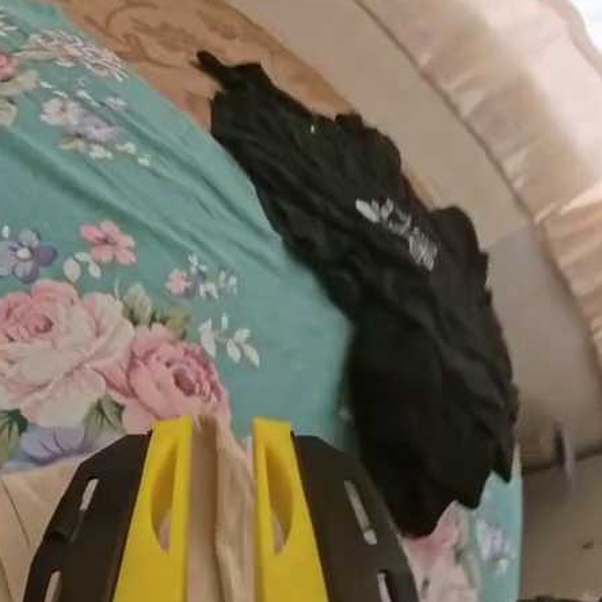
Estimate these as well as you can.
How far are pixel column 494, row 235 and pixel column 309, row 194 from each other?
A: 71cm
B: 129cm
B
Pixel column 309, row 194: more than 30cm from the lens or not?
A: Yes
B: No
A
Depth-wise, which is further back, pixel column 492, row 236 or pixel column 183, row 266?
A: pixel column 492, row 236
B: pixel column 183, row 266
A
Please report the distance between the lens and pixel column 494, row 235.
A: 156cm
B: 288cm
C: 529cm
A
Looking at this photo, would you say pixel column 498, row 380 is nearer to the camera than pixel column 263, row 101?
A: Yes
B: No
A
What's the distance to pixel column 250, row 311 from the camera position?
A: 113cm
B: 54cm
C: 37cm
D: 78cm
C
In the actual world, pixel column 498, row 380 is how far from pixel column 250, row 311?
A: 92cm
B: 46cm
C: 382cm
D: 188cm
B
